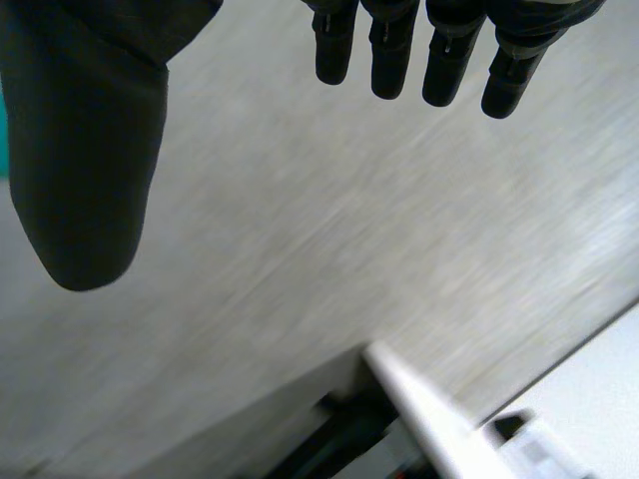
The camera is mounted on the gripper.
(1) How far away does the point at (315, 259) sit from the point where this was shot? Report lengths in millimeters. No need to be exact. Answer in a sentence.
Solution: The distance from the camera to the point at (315, 259) is 926 mm.
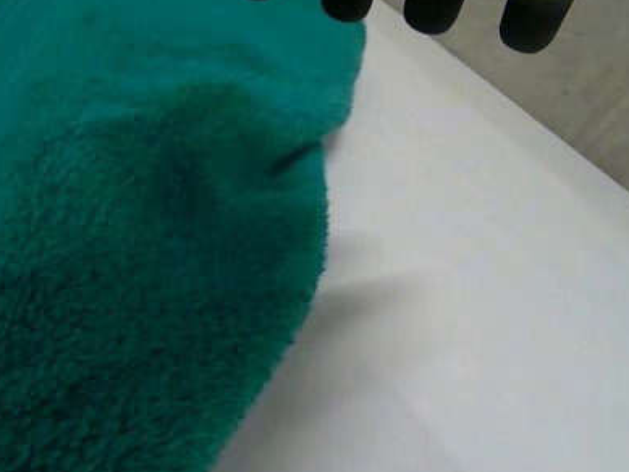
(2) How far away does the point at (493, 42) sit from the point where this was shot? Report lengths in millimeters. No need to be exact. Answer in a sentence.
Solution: The distance from the camera to the point at (493, 42) is 734 mm.
